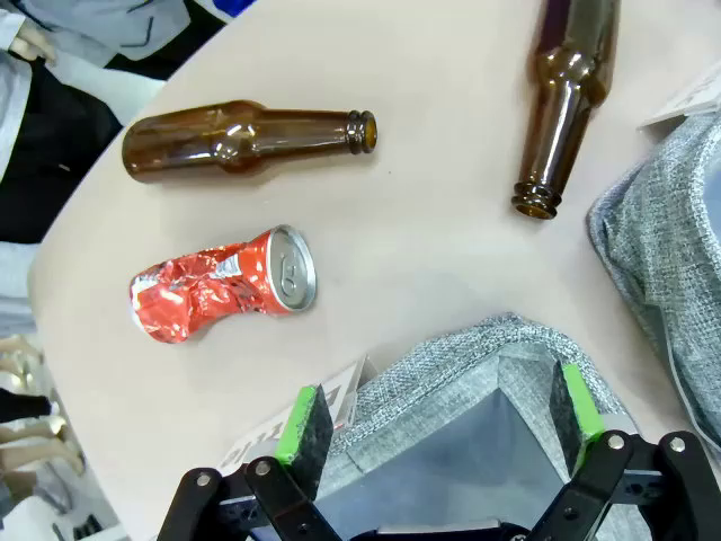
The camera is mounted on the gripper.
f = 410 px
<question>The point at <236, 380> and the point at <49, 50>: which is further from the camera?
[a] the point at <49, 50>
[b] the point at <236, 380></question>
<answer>a</answer>
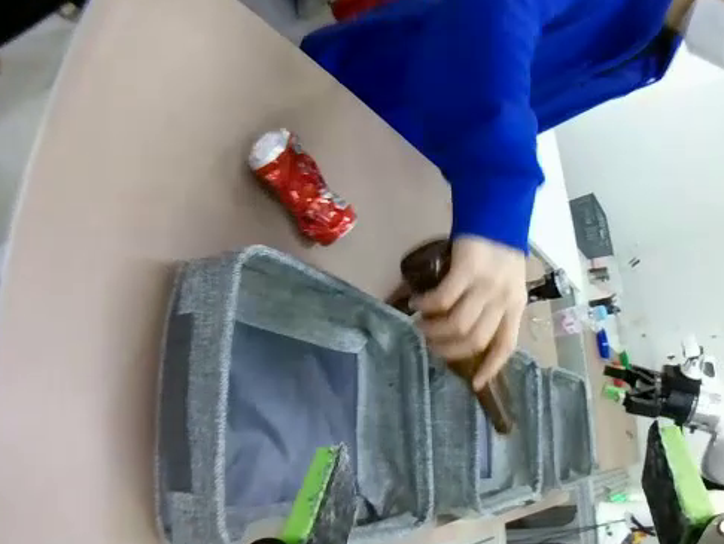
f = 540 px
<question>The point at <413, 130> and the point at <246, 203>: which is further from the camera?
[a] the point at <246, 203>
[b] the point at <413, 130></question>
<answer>b</answer>
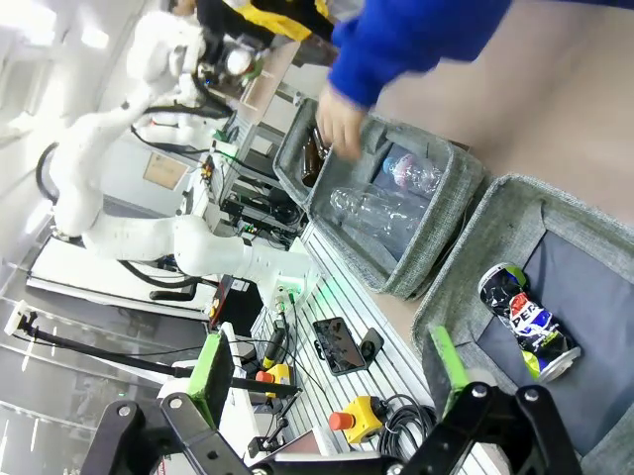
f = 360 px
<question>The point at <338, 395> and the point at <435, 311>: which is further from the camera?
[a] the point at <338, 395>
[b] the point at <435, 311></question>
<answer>a</answer>
